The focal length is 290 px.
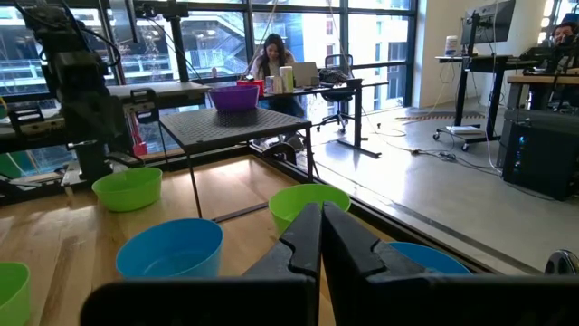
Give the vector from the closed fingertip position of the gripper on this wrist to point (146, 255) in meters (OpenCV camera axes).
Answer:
(-0.200, 0.098, 0.263)

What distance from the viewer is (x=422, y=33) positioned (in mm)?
4907

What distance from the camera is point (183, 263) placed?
38.0cm

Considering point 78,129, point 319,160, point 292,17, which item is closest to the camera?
point 78,129

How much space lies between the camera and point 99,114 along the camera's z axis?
42.0cm

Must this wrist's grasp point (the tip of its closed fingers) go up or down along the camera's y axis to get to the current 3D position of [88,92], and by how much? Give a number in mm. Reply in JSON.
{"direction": "up", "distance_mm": 124}

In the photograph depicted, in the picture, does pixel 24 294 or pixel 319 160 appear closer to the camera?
pixel 24 294

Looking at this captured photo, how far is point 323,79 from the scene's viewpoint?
3.139m

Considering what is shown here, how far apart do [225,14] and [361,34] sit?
2.157m

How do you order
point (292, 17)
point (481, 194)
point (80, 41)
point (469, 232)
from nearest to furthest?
point (80, 41) < point (469, 232) < point (481, 194) < point (292, 17)

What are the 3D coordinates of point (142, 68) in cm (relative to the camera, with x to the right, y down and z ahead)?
(-164.7, -104.1, 315.4)

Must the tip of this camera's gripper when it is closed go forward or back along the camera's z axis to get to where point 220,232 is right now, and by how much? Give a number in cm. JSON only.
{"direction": "forward", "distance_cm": 26.0}

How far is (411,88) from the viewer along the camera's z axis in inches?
207.50

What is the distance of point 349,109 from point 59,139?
13.143ft

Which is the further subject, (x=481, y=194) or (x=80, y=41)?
(x=481, y=194)

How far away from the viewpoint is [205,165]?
0.754m

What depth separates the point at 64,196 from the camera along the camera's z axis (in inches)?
24.02

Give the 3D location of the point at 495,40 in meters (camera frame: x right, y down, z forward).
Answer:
(2.022, -1.250, 2.922)

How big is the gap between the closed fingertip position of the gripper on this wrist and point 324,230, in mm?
24

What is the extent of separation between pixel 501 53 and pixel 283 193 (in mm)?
3707

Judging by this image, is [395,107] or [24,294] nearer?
[24,294]

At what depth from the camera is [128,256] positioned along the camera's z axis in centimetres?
34.9

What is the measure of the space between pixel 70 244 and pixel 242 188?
295 millimetres

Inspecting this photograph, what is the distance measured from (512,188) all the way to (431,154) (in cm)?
96.3

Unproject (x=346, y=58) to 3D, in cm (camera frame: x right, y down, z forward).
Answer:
(76.6, -154.8, 427.4)

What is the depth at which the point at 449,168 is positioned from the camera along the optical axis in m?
2.932

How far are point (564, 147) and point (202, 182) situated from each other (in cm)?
272.4
